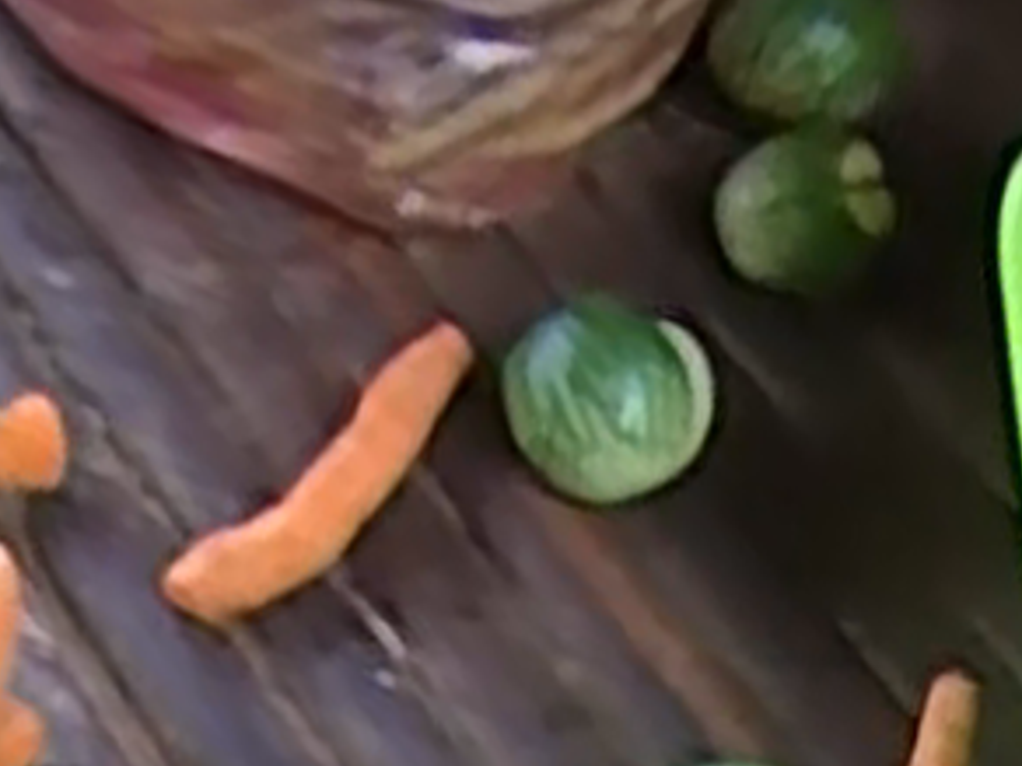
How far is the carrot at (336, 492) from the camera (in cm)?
60.9
